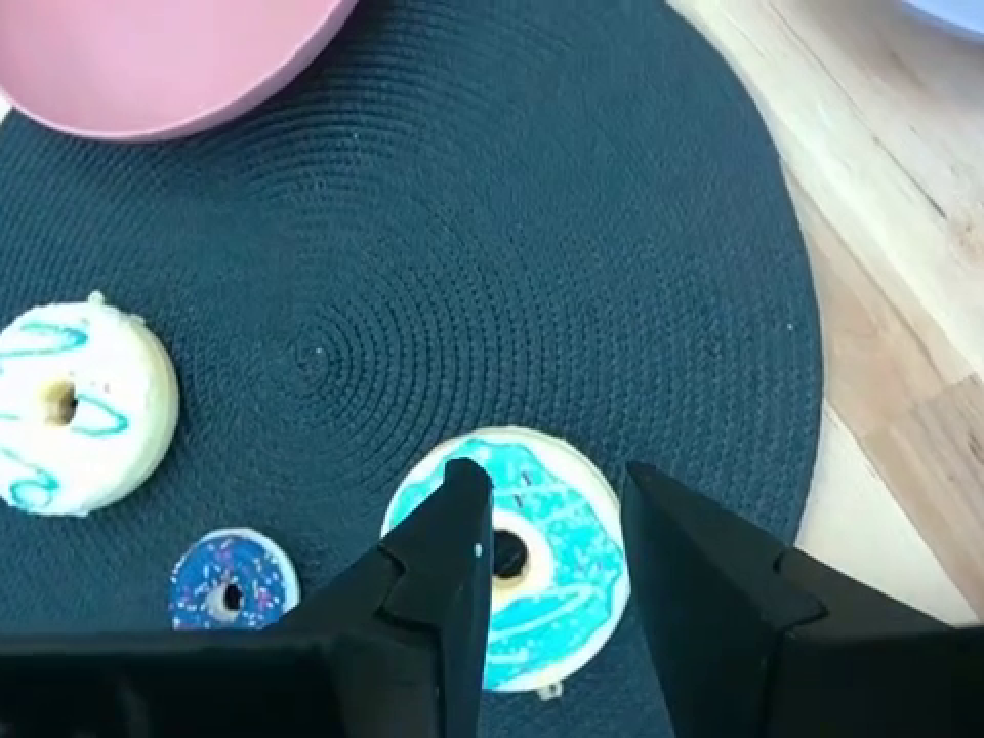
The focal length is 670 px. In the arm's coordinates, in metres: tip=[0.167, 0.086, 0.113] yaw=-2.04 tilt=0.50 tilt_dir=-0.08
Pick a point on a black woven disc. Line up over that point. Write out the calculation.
Black woven disc: pixel (476, 244)
Where the gripper would land: (593, 464)
Error right in the image: about -0.045 m
Error up in the image: about 0.082 m
Image right, in the arm's axes = (cos(yaw), sin(yaw)) = (cos(-2.04), sin(-2.04)) = (-0.452, -0.892)
Image up, in the arm's axes = (-sin(yaw), cos(yaw)) = (0.892, -0.452)
Move = error right * image right + error up * image up = -0.045 * (-0.452, -0.892) + 0.082 * (0.892, -0.452) = (0.093, 0.003) m
New position = tip + move = (0.167, 0.086) + (0.093, 0.003) = (0.260, 0.089) m
Distance to move = sqrt(0.093^2 + 0.003^2) = 0.093 m
Lined up to begin with (within 0.02 m)? 0.093 >= 0.02, so no
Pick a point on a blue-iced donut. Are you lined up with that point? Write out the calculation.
Blue-iced donut: pixel (234, 575)
Where the gripper would land: (593, 464)
Error right in the image: about -0.131 m
Error up in the image: about -0.042 m
Image right, in the arm's axes = (cos(yaw), sin(yaw)) = (cos(-2.04), sin(-2.04)) = (-0.452, -0.892)
Image up, in the arm's axes = (-sin(yaw), cos(yaw)) = (0.892, -0.452)
Move = error right * image right + error up * image up = -0.131 * (-0.452, -0.892) + (-0.042) * (0.892, -0.452) = (0.022, 0.136) m
New position = tip + move = (0.167, 0.086) + (0.022, 0.136) = (0.189, 0.222) m
Distance to move = sqrt(0.022^2 + 0.136^2) = 0.138 m
Lined up (within 0.02 m)? 0.138 >= 0.02, so no
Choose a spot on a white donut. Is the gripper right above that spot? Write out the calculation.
White donut: pixel (70, 406)
Where the gripper would land: (593, 464)
Error right in the image: about -0.204 m
Error up in the image: about 0.020 m
Image right, in the arm's axes = (cos(yaw), sin(yaw)) = (cos(-2.04), sin(-2.04)) = (-0.452, -0.892)
Image up, in the arm's axes = (-sin(yaw), cos(yaw)) = (0.892, -0.452)
Move = error right * image right + error up * image up = -0.204 * (-0.452, -0.892) + 0.020 * (0.892, -0.452) = (0.110, 0.173) m
New position = tip + move = (0.167, 0.086) + (0.110, 0.173) = (0.277, 0.259) m
Distance to move = sqrt(0.110^2 + 0.173^2) = 0.205 m
Lined up (within 0.02 m)? 0.205 >= 0.02, so no
